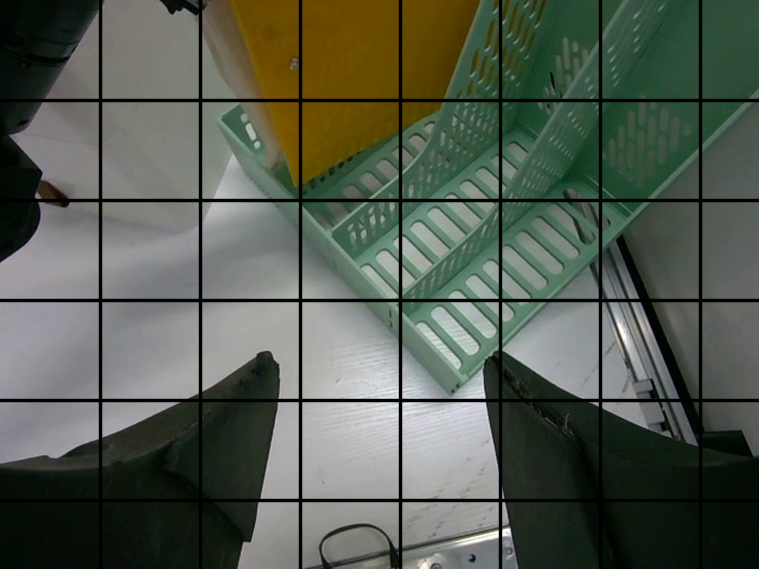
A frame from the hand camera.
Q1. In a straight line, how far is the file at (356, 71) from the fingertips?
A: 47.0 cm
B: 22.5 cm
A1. B

